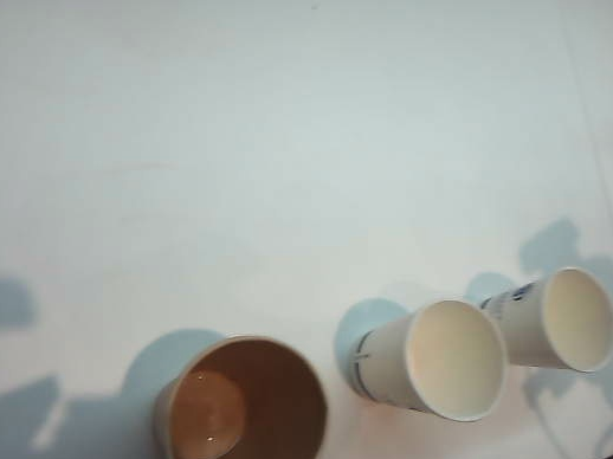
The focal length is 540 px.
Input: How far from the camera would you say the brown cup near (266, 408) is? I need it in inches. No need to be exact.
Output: 12 inches
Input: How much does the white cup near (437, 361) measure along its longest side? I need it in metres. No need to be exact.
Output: 0.09 metres
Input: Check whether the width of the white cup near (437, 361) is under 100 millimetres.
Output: yes
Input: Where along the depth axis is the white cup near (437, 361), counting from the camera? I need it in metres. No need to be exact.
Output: 0.32 metres
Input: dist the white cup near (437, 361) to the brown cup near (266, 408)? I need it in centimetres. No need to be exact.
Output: 10 centimetres
